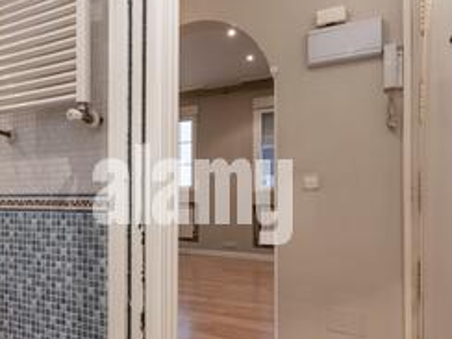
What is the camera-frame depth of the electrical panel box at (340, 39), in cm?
177.1
